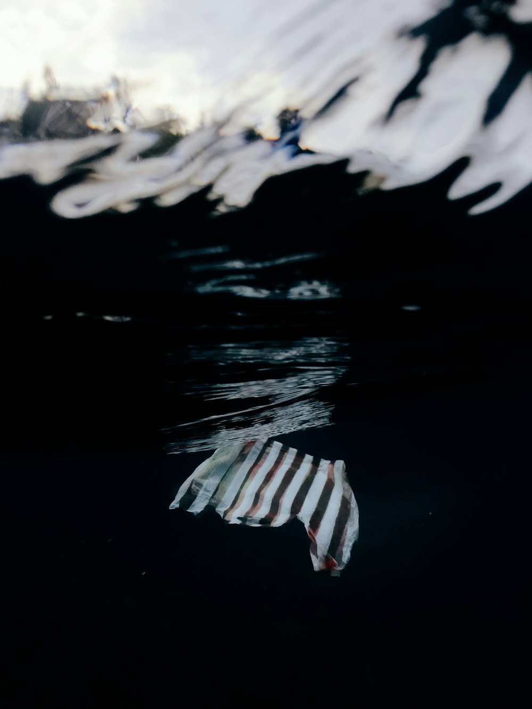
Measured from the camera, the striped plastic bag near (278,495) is 76 centimetres away.
